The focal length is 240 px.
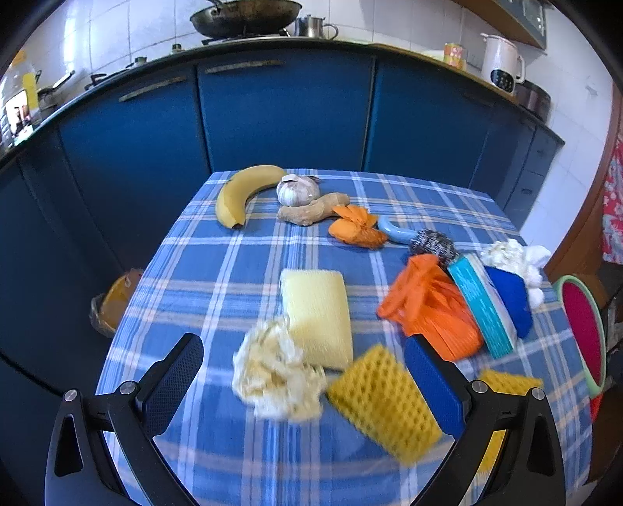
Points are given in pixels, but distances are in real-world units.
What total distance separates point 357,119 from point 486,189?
664 mm

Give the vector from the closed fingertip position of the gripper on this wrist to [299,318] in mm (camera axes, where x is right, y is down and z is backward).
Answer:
(-5, 3, -42)

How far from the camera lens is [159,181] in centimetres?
46.5

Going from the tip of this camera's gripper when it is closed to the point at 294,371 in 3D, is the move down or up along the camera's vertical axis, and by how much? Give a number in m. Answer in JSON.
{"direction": "down", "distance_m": 0.026}

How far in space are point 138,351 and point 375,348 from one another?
0.197m

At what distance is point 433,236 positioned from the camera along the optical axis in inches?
8.43

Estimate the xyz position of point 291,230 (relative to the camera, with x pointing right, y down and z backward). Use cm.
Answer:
(-1.7, -4.1, -27.5)

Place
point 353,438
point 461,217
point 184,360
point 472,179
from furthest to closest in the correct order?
point 472,179 > point 461,217 > point 353,438 > point 184,360

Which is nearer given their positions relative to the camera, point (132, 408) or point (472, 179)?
point (132, 408)

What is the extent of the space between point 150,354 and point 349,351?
16.4 cm

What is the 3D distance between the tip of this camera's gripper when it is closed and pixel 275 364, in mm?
28

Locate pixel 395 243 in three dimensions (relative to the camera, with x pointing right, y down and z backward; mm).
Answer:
(103, -27, -264)

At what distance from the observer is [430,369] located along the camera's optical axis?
3.13 inches

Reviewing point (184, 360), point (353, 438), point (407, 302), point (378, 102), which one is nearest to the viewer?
point (184, 360)

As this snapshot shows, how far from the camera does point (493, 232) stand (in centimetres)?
28.7

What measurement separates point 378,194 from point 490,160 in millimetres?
710

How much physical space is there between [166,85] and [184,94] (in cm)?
4.8

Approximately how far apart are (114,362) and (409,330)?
0.835 feet

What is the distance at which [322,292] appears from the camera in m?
0.190

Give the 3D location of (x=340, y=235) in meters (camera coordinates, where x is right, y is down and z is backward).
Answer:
(0.035, -0.032, -0.247)

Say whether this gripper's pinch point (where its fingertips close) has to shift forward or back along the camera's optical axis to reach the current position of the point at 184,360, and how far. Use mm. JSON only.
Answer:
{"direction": "back", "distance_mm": 45}

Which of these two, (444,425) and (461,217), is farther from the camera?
(461,217)

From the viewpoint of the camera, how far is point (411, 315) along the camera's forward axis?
0.169m

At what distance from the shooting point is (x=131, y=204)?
476 millimetres

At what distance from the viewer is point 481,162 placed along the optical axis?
63.0cm

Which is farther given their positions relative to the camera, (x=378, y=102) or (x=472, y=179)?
(x=472, y=179)

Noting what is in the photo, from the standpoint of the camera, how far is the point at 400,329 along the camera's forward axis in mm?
190
